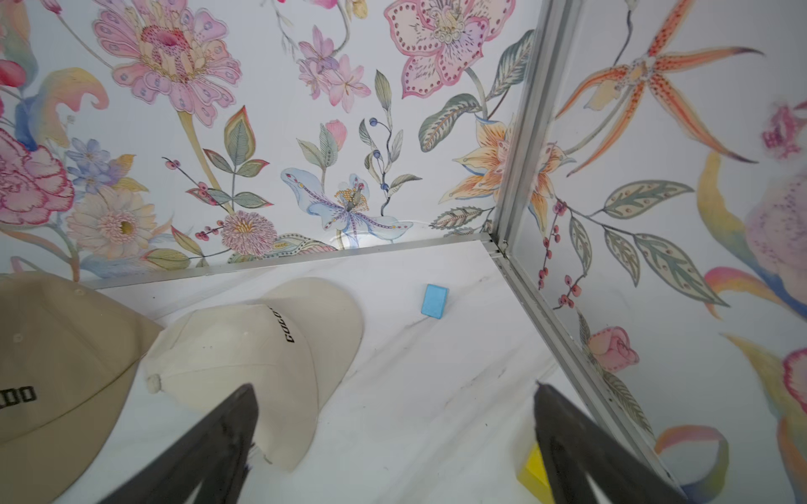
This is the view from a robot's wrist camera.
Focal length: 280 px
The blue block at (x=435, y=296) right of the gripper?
yes
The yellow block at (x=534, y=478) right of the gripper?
yes
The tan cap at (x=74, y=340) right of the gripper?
no
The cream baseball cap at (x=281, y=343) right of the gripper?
no
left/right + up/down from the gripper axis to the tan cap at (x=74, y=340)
You'd move 34.9cm to the left and 13.9cm down.
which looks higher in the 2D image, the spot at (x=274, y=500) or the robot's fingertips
In the 2D image, the robot's fingertips appear higher than the spot at (x=274, y=500).
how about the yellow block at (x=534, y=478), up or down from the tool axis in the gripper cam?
Down.
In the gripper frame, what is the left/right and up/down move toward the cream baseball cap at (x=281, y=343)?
Shift 11.8cm to the left and 12.9cm down.
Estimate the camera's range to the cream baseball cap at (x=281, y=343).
It's roughly 29.0cm from the lens.
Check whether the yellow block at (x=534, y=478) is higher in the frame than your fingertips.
No.
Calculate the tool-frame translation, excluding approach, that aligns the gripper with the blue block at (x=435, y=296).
Shift 5.5cm to the right and 15.1cm down.
